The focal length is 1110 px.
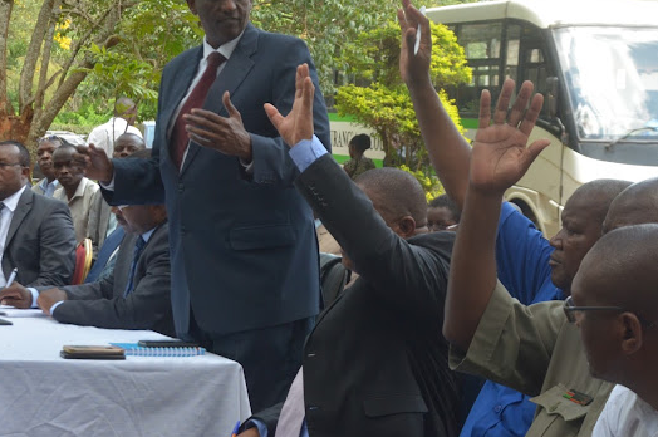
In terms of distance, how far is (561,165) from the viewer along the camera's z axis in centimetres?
1222

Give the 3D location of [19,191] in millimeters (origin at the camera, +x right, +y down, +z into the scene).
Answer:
(-1767, -154, 6295)

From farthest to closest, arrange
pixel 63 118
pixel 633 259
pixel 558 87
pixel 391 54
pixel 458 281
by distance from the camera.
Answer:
pixel 63 118 > pixel 391 54 > pixel 558 87 > pixel 458 281 > pixel 633 259

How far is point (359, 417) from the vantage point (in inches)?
128

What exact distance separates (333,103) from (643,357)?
54.2ft

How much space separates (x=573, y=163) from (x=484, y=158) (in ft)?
31.9

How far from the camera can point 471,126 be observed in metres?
14.7

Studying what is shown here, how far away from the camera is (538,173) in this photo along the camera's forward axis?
12777 millimetres

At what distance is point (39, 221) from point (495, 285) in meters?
3.95

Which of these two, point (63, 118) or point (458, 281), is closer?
point (458, 281)

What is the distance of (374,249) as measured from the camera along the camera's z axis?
3.04 m

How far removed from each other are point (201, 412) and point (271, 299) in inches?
18.3

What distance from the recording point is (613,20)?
12.8m

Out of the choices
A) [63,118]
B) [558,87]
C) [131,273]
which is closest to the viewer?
[131,273]

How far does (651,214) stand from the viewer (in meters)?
2.58

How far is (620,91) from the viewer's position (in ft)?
40.8

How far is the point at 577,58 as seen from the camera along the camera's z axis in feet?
41.3

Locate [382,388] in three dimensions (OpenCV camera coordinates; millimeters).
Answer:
(156, 497, 3247)

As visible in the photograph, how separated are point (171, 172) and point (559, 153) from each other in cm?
885

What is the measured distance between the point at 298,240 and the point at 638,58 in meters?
9.53

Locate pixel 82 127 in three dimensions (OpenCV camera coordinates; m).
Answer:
(-8.32, -3.07, 37.16)

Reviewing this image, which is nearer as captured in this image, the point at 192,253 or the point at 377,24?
the point at 192,253

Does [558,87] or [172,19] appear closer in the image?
[172,19]
